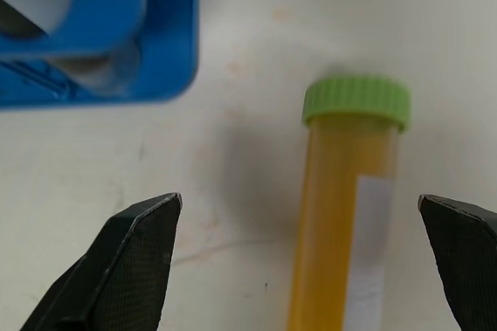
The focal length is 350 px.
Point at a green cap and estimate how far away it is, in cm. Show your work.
Position in the image: (357, 100)
Endpoints: (305, 96), (410, 105)
Span in the image = sqrt((410 - 305)**2 + (105 - 96)**2) = 105 px
Real span ~ 3.4 cm
Depth = focal length * real span / span in the image = 350 * 3.4 / 105 = 11.3 cm
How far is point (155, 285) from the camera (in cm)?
8.0
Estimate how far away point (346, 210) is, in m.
0.107
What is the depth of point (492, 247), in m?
0.069
